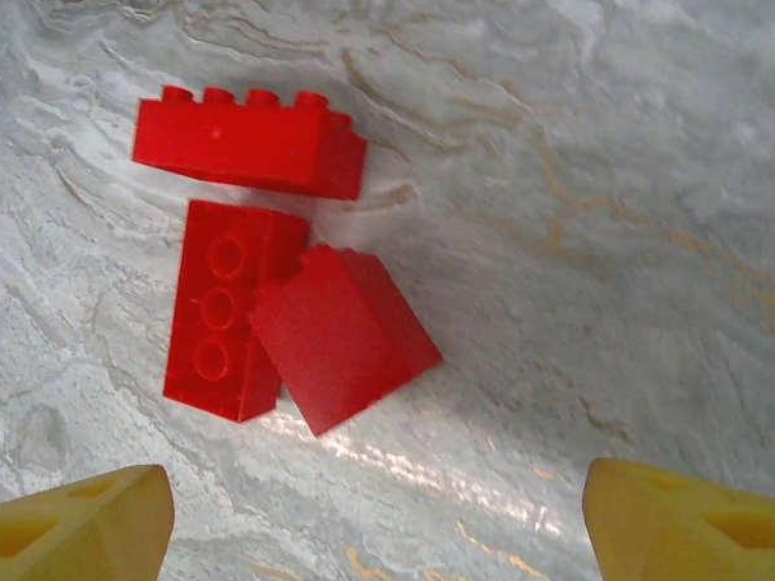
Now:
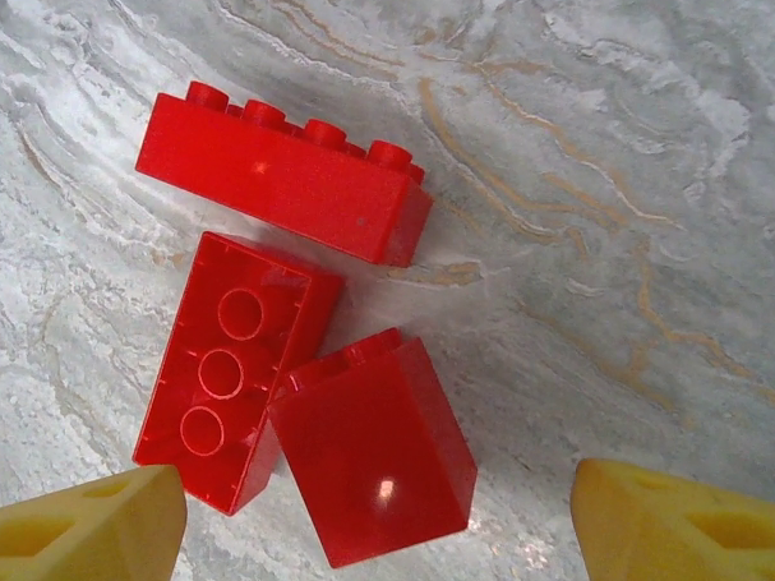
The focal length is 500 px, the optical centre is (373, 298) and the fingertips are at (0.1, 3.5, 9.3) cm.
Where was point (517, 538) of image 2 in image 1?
[487, 410]
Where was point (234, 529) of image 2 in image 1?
[258, 456]
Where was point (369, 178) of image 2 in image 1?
[295, 120]
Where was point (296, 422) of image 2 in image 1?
[270, 321]
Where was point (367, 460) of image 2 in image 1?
[328, 341]
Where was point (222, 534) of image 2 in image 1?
[250, 463]
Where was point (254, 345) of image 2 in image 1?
[241, 282]
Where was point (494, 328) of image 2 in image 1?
[434, 234]
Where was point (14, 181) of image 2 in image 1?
[59, 211]
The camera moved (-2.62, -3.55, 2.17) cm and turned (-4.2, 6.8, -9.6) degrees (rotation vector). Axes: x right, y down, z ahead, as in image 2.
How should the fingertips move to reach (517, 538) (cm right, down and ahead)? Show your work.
Match in image 1: (487, 410)
Lens distortion: small
Corrected for the turn = (487, 410) rotated by (4.2, -6.8, 9.6) degrees = (409, 383)
Shift in y = 383 - 538 = -155 px
Pixels from centre = 383 - 298 = 85 px
Depth = (focal length * move down - pixels from centre * move ahead) / shift = (500 * (-3.55) - 85 * 2.17) / (-155) = (-1775 - 184.45) / (-155) = -1959.45 / (-155) = 12.6 cm
Right of the camera = (x - centre x) * depth / focal length = (517 - 373) * 12.6 / 500 = 3.6 cm
Down from the camera = (y - centre y) * depth / focal length = (538 - 298) * 12.6 / 500 = 6.0 cm
Offset = (right, down, depth) - fingertips = (3.6, 6.0, 12.6) - (0.1, 3.5, 9.3) = (3.5, 2.5, 3.3) cm
Between the fingers? no
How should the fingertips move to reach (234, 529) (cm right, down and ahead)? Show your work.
Match in image 1: (258, 456)
Lens distortion: small
Corrected for the turn = (258, 456) rotated by (4.2, -6.8, 9.6) degrees = (174, 395)
Shift in y = 395 - 529 = -134 px
Pixels from centre = 395 - 298 = 97 px
Depth = (focal length * move down - pixels from centre * move ahead) / shift = (500 * (-3.55) - 97 * 2.17) / (-134) = (-1775 - 210.49) / (-134) = -1985.49 / (-134) = 14.8 cm
Right of the camera = (x - centre x) * depth / focal length = (234 - 373) * 14.8 / 500 = -4.1 cm
Down from the camera = (y - centre y) * depth / focal length = (529 - 298) * 14.8 / 500 = 6.8 cm
Offset = (right, down, depth) - fingertips = (-4.1, 6.8, 14.8) - (0.1, 3.5, 9.3) = (-4.2, 3.3, 5.5) cm
Between the fingers? no
